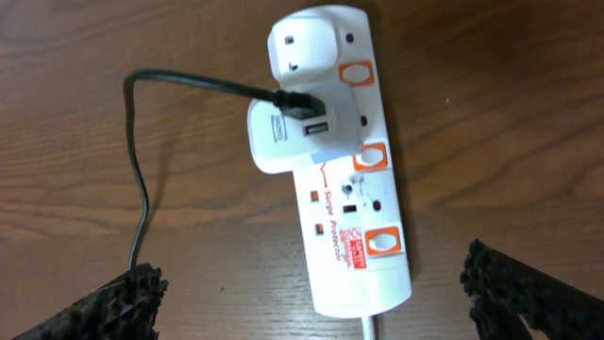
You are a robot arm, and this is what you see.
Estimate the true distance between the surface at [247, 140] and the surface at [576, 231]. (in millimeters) 225 millimetres
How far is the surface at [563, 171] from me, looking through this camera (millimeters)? 181 millimetres
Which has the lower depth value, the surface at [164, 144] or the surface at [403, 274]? the surface at [403, 274]
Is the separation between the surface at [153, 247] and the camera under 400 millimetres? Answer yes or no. yes
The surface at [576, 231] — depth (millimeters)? 179 millimetres
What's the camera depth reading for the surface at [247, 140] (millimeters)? 249 millimetres
